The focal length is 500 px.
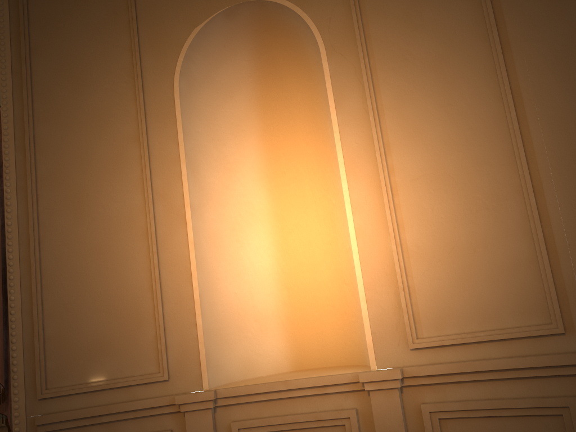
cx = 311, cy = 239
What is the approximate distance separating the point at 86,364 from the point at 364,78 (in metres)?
2.19

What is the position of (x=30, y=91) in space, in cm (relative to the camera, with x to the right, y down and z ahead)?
(-168, -88, 299)

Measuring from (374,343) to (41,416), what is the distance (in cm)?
180

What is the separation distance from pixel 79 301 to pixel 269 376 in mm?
1182

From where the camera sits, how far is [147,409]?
2714mm

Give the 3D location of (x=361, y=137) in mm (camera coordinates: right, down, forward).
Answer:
(273, -551, 2706)

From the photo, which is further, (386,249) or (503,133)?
(386,249)

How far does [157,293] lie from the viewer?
2.82m

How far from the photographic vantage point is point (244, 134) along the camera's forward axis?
133 inches

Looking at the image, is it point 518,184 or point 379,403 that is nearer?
point 518,184

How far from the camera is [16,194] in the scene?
288 centimetres

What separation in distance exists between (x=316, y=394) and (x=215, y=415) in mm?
580

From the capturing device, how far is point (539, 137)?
2.25m

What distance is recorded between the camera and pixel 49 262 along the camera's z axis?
9.31 feet

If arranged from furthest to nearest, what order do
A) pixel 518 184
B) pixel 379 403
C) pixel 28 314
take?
pixel 28 314 > pixel 379 403 > pixel 518 184

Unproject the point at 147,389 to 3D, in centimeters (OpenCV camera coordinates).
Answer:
(-90, 83, 275)

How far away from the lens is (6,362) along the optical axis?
2.76 meters

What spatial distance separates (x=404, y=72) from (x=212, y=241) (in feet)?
4.85

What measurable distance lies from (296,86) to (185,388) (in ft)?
6.62

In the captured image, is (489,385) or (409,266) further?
(409,266)

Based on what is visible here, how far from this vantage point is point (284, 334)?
3.16 meters

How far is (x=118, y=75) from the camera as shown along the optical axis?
3071mm

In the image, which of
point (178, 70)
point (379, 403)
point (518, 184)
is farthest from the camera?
point (178, 70)
